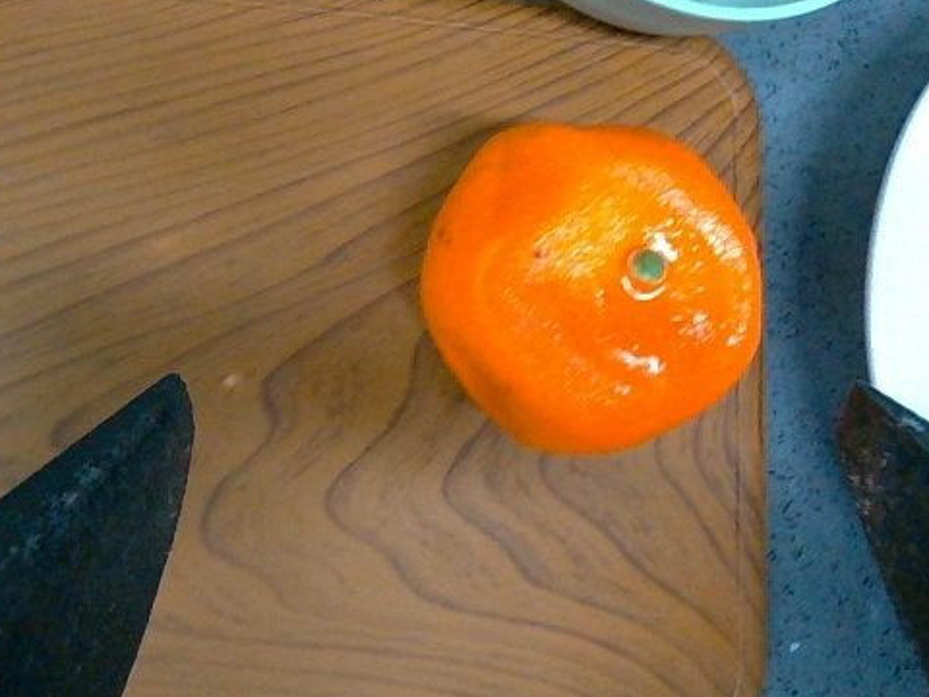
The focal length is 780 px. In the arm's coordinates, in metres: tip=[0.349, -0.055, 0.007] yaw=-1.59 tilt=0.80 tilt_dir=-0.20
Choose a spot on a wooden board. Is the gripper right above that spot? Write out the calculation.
Wooden board: pixel (109, 169)
Spot straight below the gripper: (400, 437)
Error right in the picture ≈ -0.073 m
Error up in the picture ≈ 0.060 m
Picture right, in the arm's axes = (cos(yaw), sin(yaw)) = (cos(-1.59), sin(-1.59)) = (-0.019, -1.000)
Picture up, in the arm's axes = (-sin(yaw), cos(yaw)) = (1.000, -0.019)
Move = error right · picture right + error up · picture up = -0.073 · (-0.019, -1.000) + 0.060 · (1.000, -0.019) = (0.061, 0.072) m
Goal = tip + move = (0.349, -0.055) + (0.061, 0.072) = (0.410, 0.017) m
Distance to move = √(0.061² + 0.072²) = 0.094 m
Lined up (within 0.02 m)? 0.094 ≥ 0.02, so no
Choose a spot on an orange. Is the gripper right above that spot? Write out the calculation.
Orange: pixel (589, 273)
Spot straight below the gripper: (400, 437)
Error right in the picture ≈ 0.025 m
Error up in the picture ≈ 0.028 m
Picture right, in the arm's axes = (cos(yaw), sin(yaw)) = (cos(-1.59), sin(-1.59)) = (-0.019, -1.000)
Picture up, in the arm's axes = (-sin(yaw), cos(yaw)) = (1.000, -0.019)
Move = error right · picture right + error up · picture up = 0.025 · (-0.019, -1.000) + 0.028 · (1.000, -0.019) = (0.028, -0.026) m
Goal = tip + move = (0.349, -0.055) + (0.028, -0.026) = (0.377, -0.081) m
Distance to move = √(0.028² + (-0.026)²) = 0.038 m
Lined up (within 0.02 m)? 0.038 ≥ 0.02, so no
